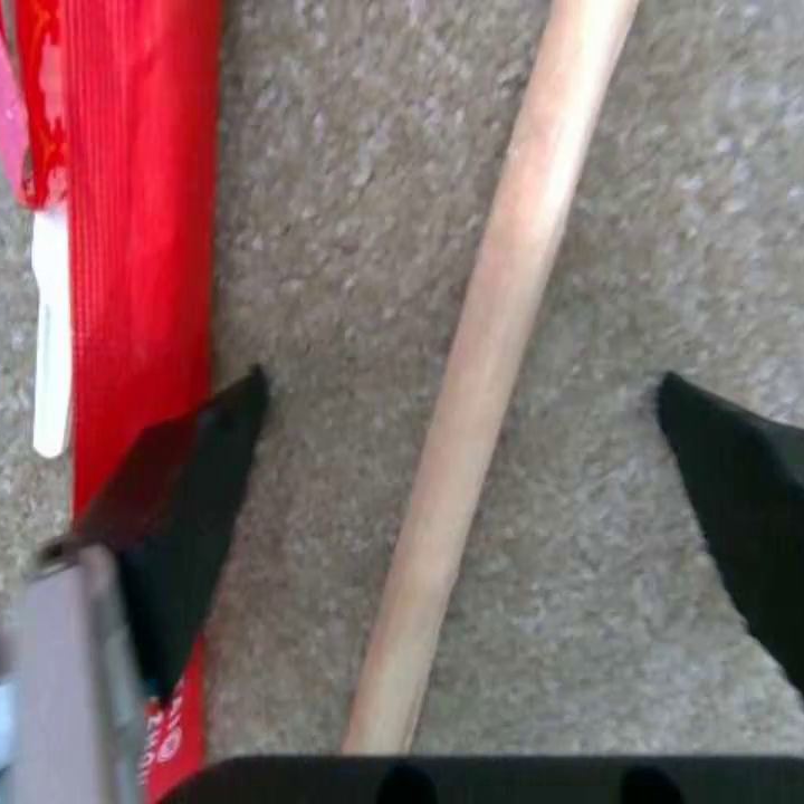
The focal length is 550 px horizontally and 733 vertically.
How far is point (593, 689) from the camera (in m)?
0.142
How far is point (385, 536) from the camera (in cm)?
13.9
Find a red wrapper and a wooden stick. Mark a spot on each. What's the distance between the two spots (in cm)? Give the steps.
Red wrapper: pixel (142, 59), depth ~ 10.4 cm
Wooden stick: pixel (585, 35), depth ~ 10.7 cm
Gap across the image ~ 8.6 cm
Depth gap = 10.7 - 10.4 = 0.3 cm
Total distance = sqrt(gap across the image**2 + depth gap**2) = sqrt(8.6**2 + 0.3**2) = 8.6 cm
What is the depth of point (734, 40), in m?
0.114
